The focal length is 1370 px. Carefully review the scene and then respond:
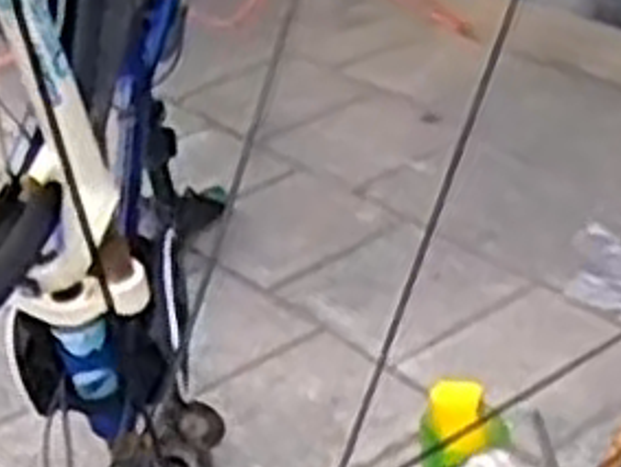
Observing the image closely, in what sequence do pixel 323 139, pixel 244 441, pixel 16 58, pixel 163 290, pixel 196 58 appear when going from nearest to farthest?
pixel 16 58
pixel 163 290
pixel 244 441
pixel 323 139
pixel 196 58

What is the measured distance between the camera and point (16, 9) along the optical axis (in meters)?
1.030

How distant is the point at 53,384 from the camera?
4.299 feet

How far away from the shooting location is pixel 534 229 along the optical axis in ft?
6.042

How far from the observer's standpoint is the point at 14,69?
105.5 cm

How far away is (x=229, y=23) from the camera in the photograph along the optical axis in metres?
2.505

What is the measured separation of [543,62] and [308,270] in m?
0.830

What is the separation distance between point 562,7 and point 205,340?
0.959 metres

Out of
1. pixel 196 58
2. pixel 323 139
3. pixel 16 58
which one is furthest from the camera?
pixel 196 58

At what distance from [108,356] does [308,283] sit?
0.524 metres

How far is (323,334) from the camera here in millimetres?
1605

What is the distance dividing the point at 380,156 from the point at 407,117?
99mm

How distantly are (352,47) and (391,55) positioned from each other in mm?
77

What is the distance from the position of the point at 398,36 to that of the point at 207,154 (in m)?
0.508

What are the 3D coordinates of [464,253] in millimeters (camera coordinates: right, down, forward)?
(203, 26, 1805)

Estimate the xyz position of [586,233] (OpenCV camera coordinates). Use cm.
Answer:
(35.3, -0.1, 173.5)

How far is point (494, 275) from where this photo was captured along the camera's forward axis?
5.706 feet

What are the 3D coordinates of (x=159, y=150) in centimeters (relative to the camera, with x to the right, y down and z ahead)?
(-19.0, -10.4, 176.7)

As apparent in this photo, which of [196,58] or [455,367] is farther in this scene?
[196,58]

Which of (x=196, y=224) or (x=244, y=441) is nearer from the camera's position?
(x=244, y=441)

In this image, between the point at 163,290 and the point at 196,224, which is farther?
the point at 196,224

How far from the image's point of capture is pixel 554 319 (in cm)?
165.4

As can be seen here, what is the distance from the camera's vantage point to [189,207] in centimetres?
191.4
